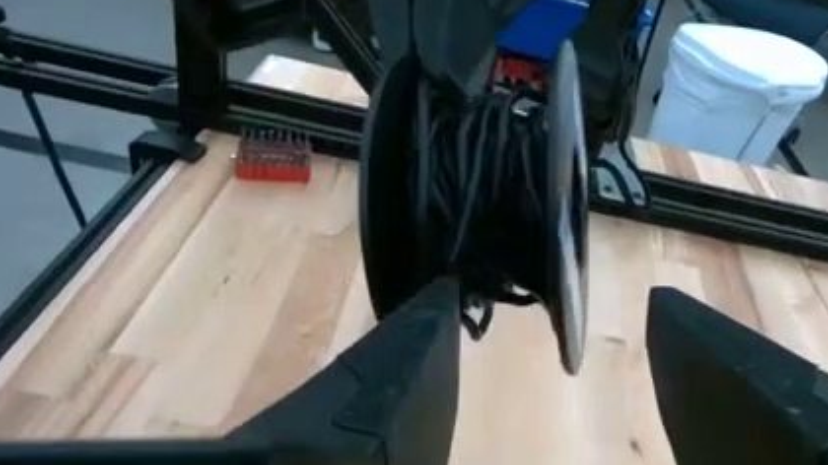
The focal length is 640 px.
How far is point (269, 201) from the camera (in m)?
0.548
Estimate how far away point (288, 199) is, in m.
0.556
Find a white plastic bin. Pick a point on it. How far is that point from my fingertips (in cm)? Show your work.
Where the fingertips would meet: pixel (560, 308), depth ≈ 10.9 cm
White plastic bin: pixel (746, 75), depth ≈ 162.6 cm
Ahead = object depth - fingertip depth = 162.6 - 10.9 = 151.7 cm
Right of the fingertips ≈ 62.5 cm
Down from the fingertips ≈ -33.7 cm
Total distance = sqrt(ahead^2 + right^2 + down^2) = sqrt(151.7^2 + 62.5^2 + (-33.7)^2) = 167.5 cm
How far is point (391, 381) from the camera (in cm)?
6.8
